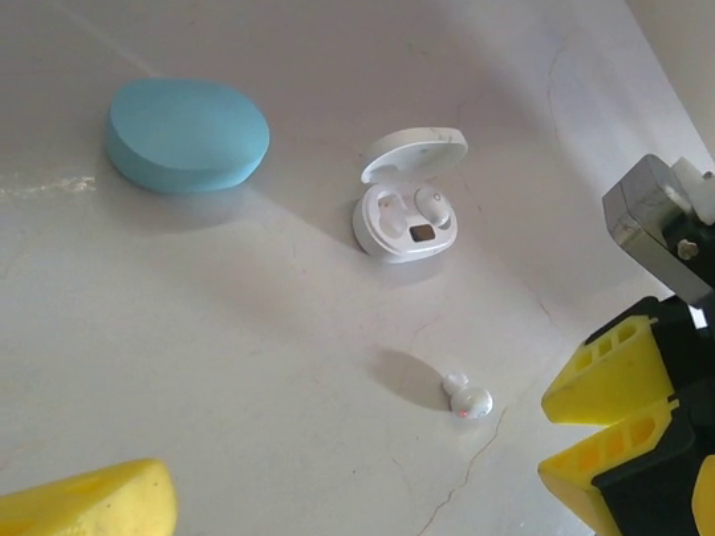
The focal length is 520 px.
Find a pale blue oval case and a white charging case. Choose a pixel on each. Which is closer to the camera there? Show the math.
Pale blue oval case: at (187, 135), depth ~ 19.5 cm
White charging case: at (410, 210), depth ~ 26.3 cm
Compare the depths: 19.5 < 26.3
Answer: pale blue oval case
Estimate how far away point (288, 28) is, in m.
0.280
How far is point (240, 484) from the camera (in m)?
0.187
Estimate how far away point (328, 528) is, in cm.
20.1
